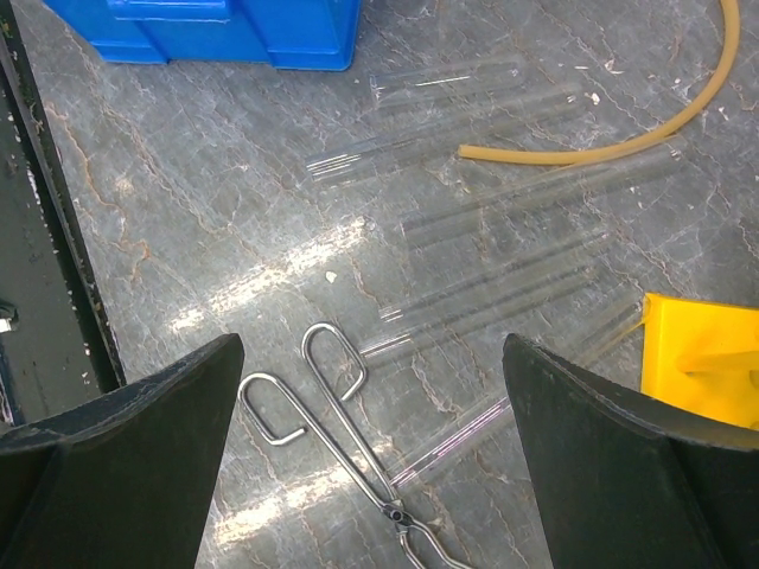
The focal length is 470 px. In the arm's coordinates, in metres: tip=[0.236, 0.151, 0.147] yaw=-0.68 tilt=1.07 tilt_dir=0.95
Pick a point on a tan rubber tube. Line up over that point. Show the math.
Tan rubber tube: at (496, 154)
Spot straight below the gripper: (395, 365)
Offset right in the picture ≈ 0.066 m
Offset up in the picture ≈ 0.131 m
Picture right, in the arm's axes = (cos(yaw), sin(yaw)) = (cos(-0.68), sin(-0.68)) = (0.778, -0.629)
Picture up, in the arm's axes = (-sin(yaw), cos(yaw)) = (0.629, 0.778)
Move = offset right × picture right + offset up × picture up = 0.066 × (0.778, -0.629) + 0.131 × (0.629, 0.778) = (0.134, 0.060) m
Goal = tip + move = (0.236, 0.151) + (0.134, 0.060) = (0.370, 0.211) m
Length of the move = √(0.134² + 0.060²) = 0.147 m
Already lined up (within 0.02 m)? 0.147 ≥ 0.02, so no
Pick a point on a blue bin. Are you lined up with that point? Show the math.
Blue bin: at (288, 34)
Spot straight below the gripper: (395, 365)
Offset right in the picture ≈ -0.061 m
Offset up in the picture ≈ 0.203 m
Picture right, in the arm's axes = (cos(yaw), sin(yaw)) = (cos(-0.68), sin(-0.68)) = (0.778, -0.629)
Picture up, in the arm's axes = (-sin(yaw), cos(yaw)) = (0.629, 0.778)
Move = offset right × picture right + offset up × picture up = -0.061 × (0.778, -0.629) + 0.203 × (0.629, 0.778) = (0.080, 0.196) m
Goal = tip + move = (0.236, 0.151) + (0.080, 0.196) = (0.316, 0.347) m
Length of the move = √(0.080² + 0.196²) = 0.212 m
Lined up (within 0.02 m)? 0.212 ≥ 0.02, so no
